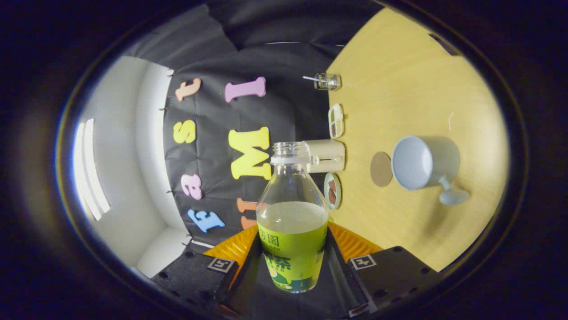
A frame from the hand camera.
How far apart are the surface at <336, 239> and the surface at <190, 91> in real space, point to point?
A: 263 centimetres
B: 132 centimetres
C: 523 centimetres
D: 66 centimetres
B
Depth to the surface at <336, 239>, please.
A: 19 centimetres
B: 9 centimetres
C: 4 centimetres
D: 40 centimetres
B
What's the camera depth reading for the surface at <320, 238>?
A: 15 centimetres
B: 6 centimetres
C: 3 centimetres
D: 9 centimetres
D
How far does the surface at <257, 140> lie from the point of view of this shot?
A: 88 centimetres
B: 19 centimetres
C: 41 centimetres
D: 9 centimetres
A
